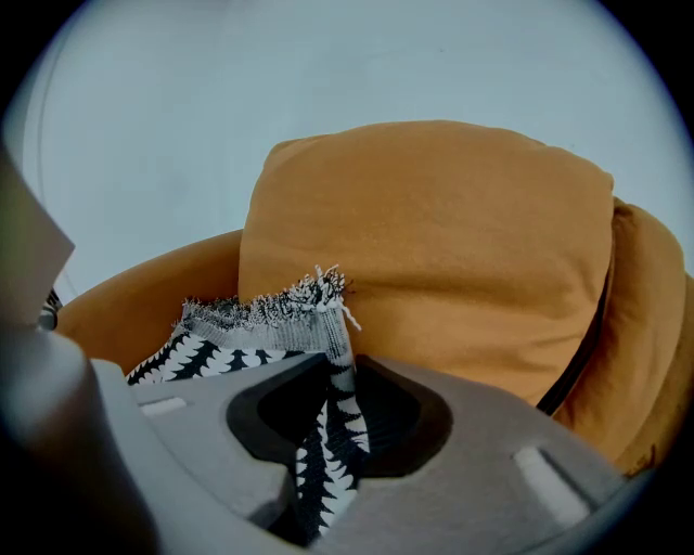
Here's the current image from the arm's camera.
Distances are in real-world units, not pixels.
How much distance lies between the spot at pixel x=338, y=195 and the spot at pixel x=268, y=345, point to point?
About 0.168 m.
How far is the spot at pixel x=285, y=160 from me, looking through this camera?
About 0.193 m.
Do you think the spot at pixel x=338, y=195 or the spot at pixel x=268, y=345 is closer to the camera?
The spot at pixel x=338, y=195.
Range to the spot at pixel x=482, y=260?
About 0.082 m.
